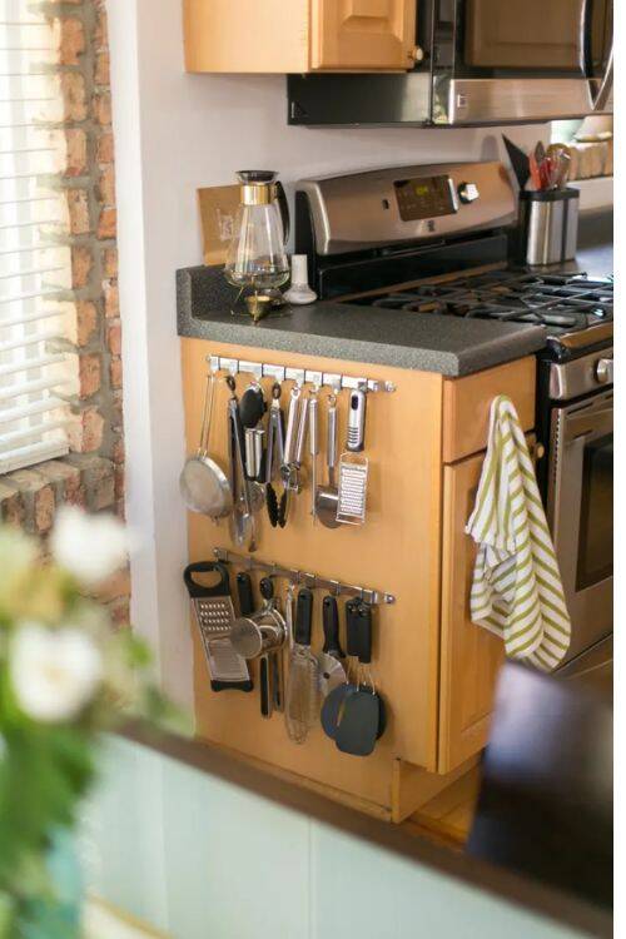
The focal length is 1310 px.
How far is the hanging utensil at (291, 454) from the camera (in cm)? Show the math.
Edge pixels: (296, 382), (285, 524)
Actual span: about 27.6 cm
Span in pixels = sqrt((296 - 285)^2 + (524 - 382)^2) = 142 px
Distance from the camera = focal length * actual span / span in pixels = 1310 * 27.6 / 142 = 254.6 cm
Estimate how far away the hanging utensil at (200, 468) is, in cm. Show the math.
Edge pixels: (207, 376), (226, 517)
Actual span: about 29.1 cm
Span in pixels = sqrt((226 - 207)^2 + (517 - 376)^2) = 142 px
Distance from the camera = focal length * actual span / span in pixels = 1310 * 29.1 / 142 = 268.5 cm
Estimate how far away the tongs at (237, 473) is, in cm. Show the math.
Edge pixels: (235, 379), (241, 548)
Actual span: about 34.3 cm
Span in pixels = sqrt((241 - 235)^2 + (548 - 379)^2) = 169 px
Distance from the camera = focal length * actual span / span in pixels = 1310 * 34.3 / 169 = 265.9 cm
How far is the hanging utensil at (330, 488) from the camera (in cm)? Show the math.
Edge pixels: (329, 394), (329, 528)
Actual span: about 25.8 cm
Span in pixels = 528 - 394 = 134 px
Distance from the camera = focal length * actual span / span in pixels = 1310 * 25.8 / 134 = 252.2 cm
